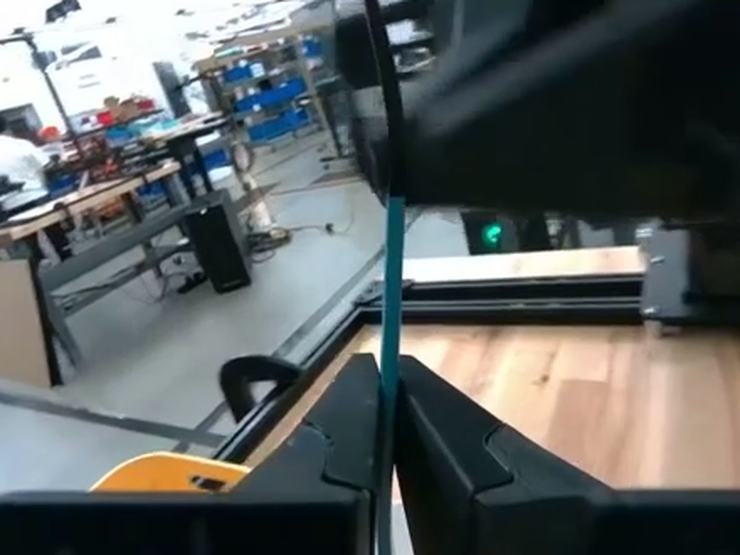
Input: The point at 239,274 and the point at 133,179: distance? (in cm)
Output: approximately 100.9 cm
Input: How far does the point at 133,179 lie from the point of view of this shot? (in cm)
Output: approximately 370.2 cm
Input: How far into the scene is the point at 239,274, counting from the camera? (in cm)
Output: approximately 367.1 cm
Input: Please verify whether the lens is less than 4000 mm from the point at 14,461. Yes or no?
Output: yes
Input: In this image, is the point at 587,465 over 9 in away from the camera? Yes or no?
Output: yes
